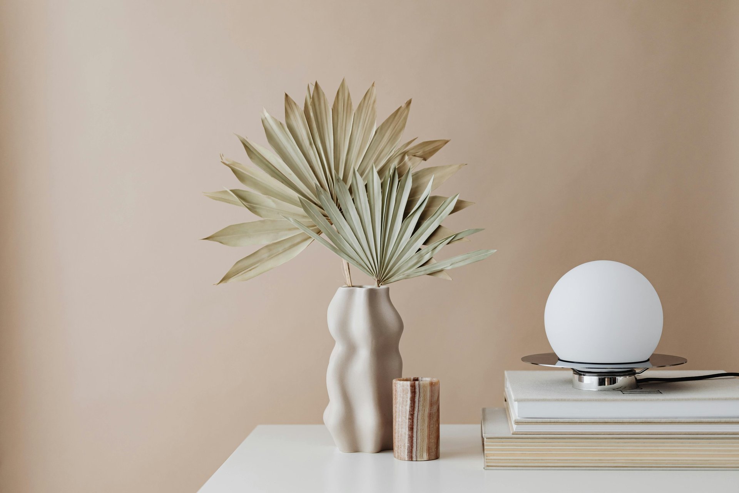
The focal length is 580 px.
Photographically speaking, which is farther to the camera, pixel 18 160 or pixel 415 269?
pixel 18 160

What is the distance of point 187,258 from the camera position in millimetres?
1388

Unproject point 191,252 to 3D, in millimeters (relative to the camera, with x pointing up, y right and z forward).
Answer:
(-14, -426, 1388)

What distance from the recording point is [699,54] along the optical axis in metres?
1.31

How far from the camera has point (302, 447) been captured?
1.03 meters

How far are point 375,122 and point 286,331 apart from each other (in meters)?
0.56

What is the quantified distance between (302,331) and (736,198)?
1039mm

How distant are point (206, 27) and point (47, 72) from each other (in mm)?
398

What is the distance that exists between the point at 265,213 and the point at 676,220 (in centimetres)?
93

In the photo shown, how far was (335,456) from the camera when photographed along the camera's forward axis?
974mm

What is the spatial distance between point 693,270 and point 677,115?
35 cm

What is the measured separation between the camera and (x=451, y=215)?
4.43 feet

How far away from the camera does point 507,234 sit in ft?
4.42

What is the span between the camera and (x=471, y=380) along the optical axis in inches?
53.4

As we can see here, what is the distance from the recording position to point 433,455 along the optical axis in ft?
3.07

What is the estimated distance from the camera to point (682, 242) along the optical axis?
1319 mm

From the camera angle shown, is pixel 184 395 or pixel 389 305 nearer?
pixel 389 305

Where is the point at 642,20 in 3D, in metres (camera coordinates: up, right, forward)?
(0.52, 0.62, 1.32)

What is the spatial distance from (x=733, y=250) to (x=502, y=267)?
1.69 feet

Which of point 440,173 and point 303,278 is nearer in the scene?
point 440,173

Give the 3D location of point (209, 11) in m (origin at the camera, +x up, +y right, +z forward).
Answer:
(0.56, -0.38, 1.39)
